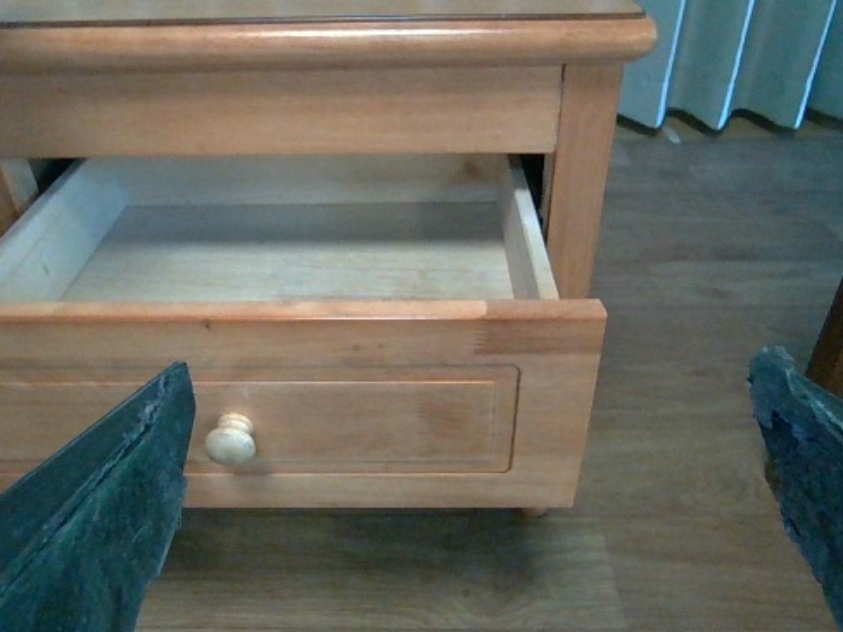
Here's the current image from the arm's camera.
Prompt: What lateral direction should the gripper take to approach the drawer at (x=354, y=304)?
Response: left

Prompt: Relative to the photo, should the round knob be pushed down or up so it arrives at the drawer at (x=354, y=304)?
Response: up

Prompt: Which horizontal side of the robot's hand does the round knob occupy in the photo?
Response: left

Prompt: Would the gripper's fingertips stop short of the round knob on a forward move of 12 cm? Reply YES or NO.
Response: YES

